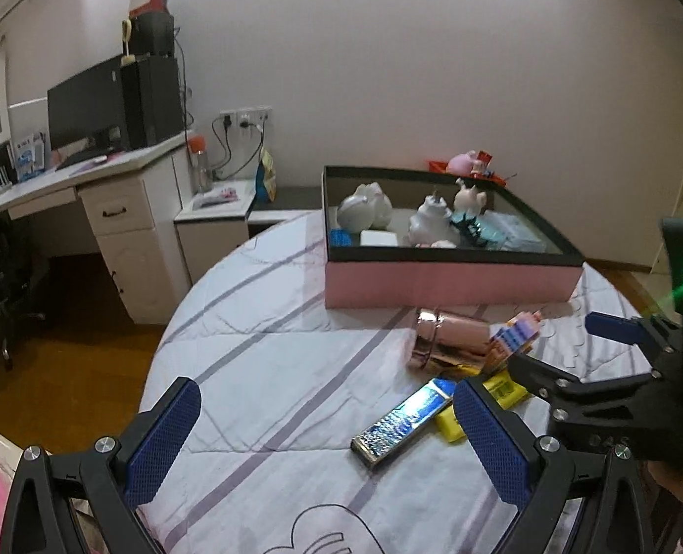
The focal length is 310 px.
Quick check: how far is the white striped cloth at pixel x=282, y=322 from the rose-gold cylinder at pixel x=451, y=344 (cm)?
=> Straight line: 12.7 centimetres.
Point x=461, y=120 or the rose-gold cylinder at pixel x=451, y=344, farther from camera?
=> Point x=461, y=120 is the farther one.
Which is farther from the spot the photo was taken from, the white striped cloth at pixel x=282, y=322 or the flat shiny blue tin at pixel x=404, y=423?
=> Probably the white striped cloth.
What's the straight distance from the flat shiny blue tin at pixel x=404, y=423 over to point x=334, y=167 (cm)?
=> Close to 34.8 centimetres.
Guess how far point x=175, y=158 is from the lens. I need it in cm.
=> 99.9 centimetres.
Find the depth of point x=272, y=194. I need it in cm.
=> I'd estimate 122.9 centimetres.
